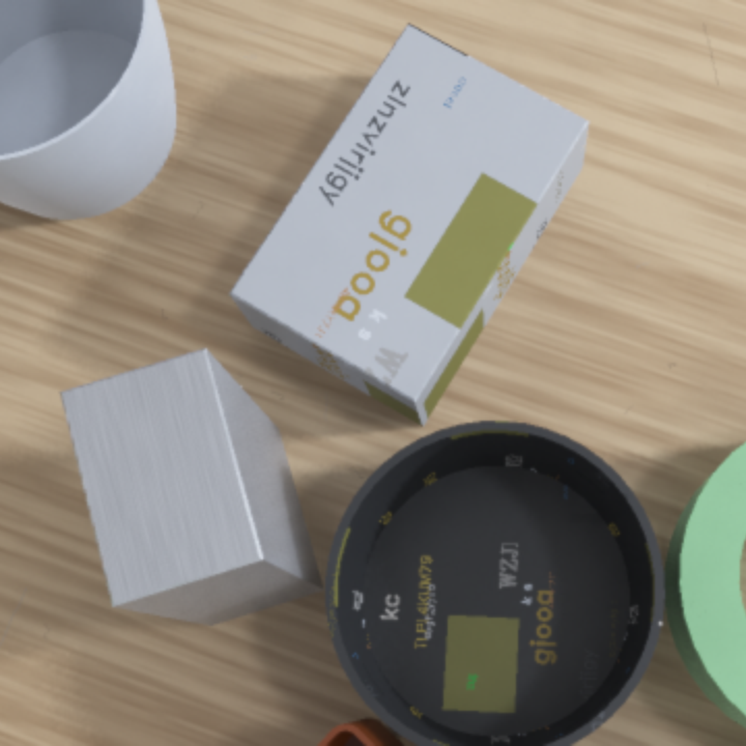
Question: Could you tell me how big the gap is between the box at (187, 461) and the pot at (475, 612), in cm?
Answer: 0.8

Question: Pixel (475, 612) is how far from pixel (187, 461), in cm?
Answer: 15.2

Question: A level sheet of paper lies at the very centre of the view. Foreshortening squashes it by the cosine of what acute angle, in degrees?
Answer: 14

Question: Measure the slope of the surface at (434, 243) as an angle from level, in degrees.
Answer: 0

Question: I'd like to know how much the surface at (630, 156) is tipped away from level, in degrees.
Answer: 0

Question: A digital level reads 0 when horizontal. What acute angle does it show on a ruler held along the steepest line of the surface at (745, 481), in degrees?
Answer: 0

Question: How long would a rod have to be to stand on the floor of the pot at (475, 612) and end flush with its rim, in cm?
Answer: 5.8

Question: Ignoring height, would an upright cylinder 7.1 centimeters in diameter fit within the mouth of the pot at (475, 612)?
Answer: Yes

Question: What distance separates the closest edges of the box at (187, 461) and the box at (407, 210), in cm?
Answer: 2.8

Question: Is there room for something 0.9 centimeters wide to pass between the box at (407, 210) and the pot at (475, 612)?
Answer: Yes

